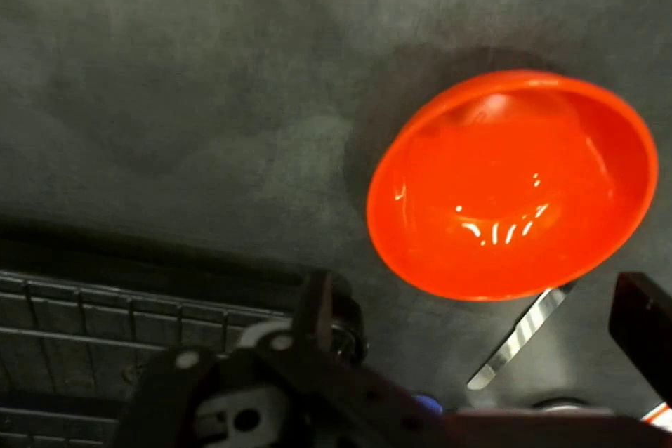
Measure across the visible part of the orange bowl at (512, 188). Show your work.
Actual size ≈ 14.6 cm
Edges: (369, 186), (655, 186)
Apparent size = 655 − 369 = 286 px
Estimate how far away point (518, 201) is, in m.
0.297
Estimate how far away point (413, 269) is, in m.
0.286
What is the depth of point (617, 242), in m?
0.285
